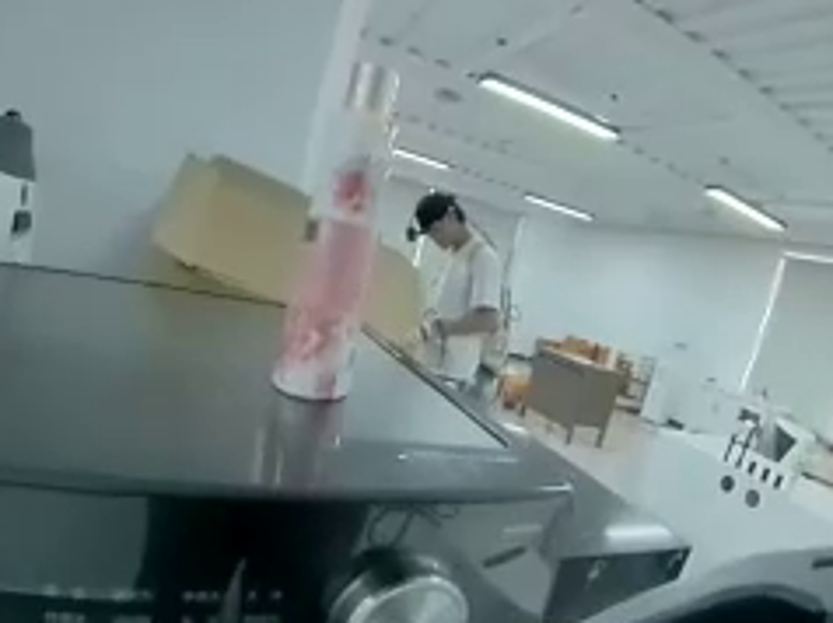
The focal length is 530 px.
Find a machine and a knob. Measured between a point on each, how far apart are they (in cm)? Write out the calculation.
Machine: at (5, 460), depth ~ 16.5 cm
Knob: at (393, 596), depth ~ 21.6 cm
Gap in the image plane ~ 15.3 cm
Depth gap = 21.6 - 16.5 = 5.1 cm
Straight-line distance = sqrt(gap in the image plane**2 + depth gap**2) = sqrt(15.3**2 + 5.1**2) = 16.1 cm
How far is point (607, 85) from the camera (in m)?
3.34
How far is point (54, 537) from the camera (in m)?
0.17
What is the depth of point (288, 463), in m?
0.23
